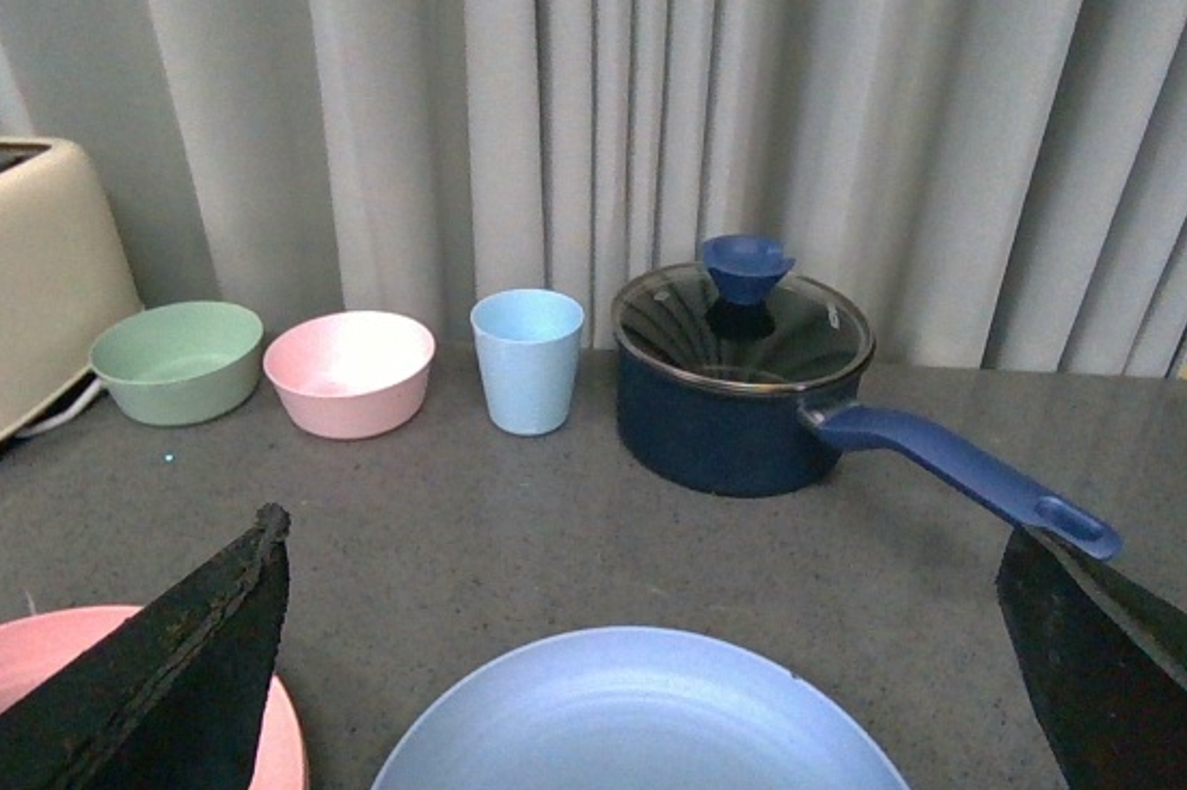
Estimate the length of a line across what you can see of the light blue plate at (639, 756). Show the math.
Physical size ≈ 19.8 cm
Edge pixels: (398, 744), (877, 744)
Apparent size = 877 − 398 = 479 px
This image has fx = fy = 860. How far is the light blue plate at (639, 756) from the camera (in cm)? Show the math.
Depth = focal length × physical size / apparent size = 860 × 19.8 / 479 = 35.5 cm
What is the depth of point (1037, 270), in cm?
64.5
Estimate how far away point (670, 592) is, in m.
0.468
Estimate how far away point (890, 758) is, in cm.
38.5
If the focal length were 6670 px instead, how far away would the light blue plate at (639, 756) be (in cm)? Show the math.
Depth = focal length × physical size / apparent size = 6670 × 19.8 / 479 = 275.7 cm
